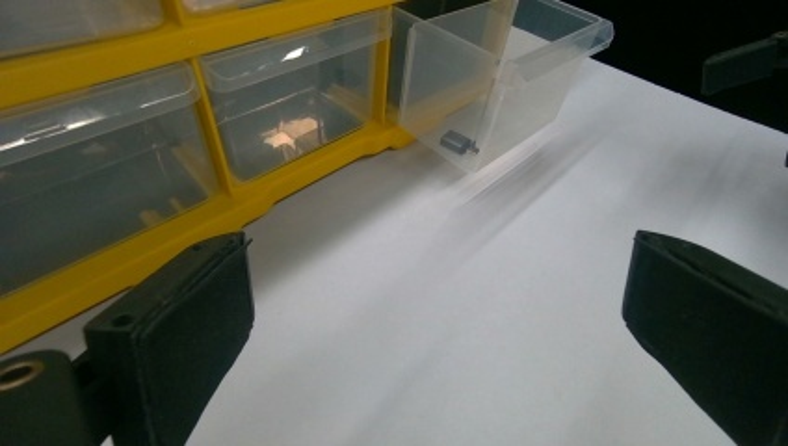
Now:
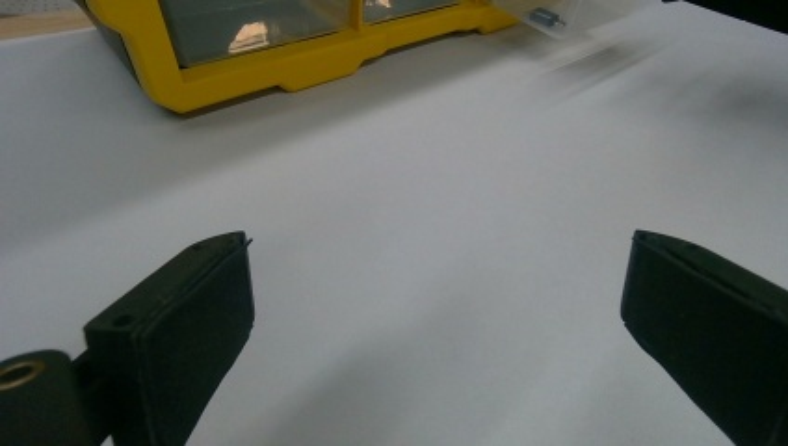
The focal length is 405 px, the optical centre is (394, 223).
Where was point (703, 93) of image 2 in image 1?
[636, 213]
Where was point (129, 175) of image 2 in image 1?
out of view
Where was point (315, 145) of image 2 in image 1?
hidden
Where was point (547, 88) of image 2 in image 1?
[462, 230]
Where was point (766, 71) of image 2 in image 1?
[701, 169]
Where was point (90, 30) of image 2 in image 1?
out of view
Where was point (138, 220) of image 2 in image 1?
out of view
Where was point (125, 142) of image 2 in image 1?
out of view
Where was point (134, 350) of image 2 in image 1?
on the gripper
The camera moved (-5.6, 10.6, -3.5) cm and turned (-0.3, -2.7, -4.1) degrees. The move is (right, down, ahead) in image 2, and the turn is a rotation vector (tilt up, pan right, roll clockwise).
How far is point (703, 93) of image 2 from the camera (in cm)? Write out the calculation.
In image 1: (636, 213)
Lens distortion: small
Without the rotation = (636, 213) rotated by (0.3, 2.7, 4.1) degrees = (663, 229)
Disparity in y = 229 - 93 = 136 px
Pixels from centre = 229 - 223 = 6 px
Depth = (focal length * move down - pixels from centre * move ahead) / disparity = (405 * 10.6 - 6 * (-3.5)) / 136 = (4293 - (-21)) / 136 = 4314 / 136 = 31.7 cm
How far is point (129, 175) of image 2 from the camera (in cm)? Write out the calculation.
In image 1: out of view, so can't triangulate
Estimated depth ≈ 19.4 cm
